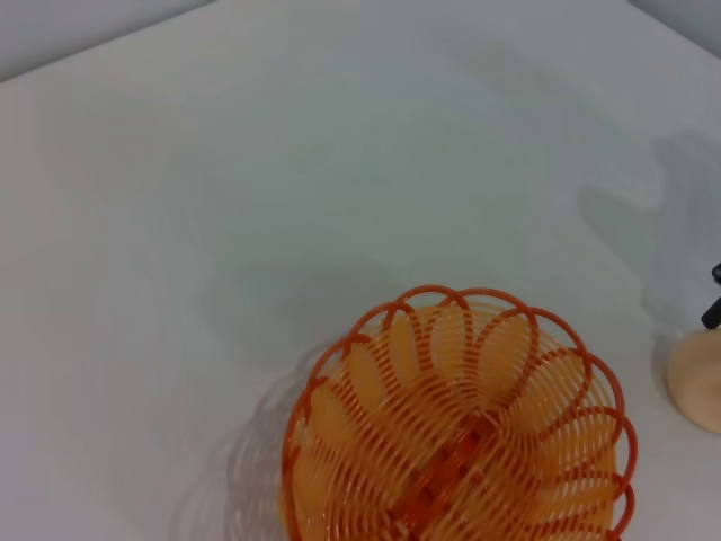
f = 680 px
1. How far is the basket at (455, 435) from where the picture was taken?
About 30.6 centimetres.
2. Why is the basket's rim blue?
The rim isn't blue; it is orange-red.
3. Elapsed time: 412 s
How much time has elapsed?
412 seconds
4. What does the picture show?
An orange woven basket with a looped rim sits on a pale surface, with a rounded beige object partly visible at the right edge.
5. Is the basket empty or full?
The basket looks empty.
